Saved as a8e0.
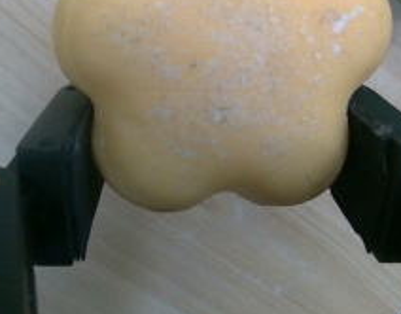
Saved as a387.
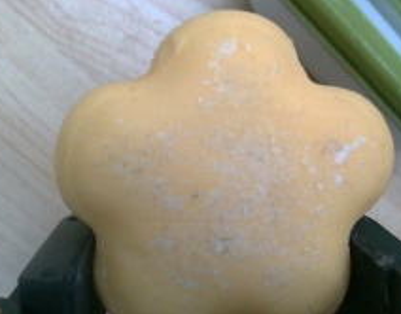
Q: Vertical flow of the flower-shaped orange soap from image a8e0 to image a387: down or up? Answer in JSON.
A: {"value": "down"}
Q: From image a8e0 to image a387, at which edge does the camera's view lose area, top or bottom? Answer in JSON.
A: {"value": "bottom"}
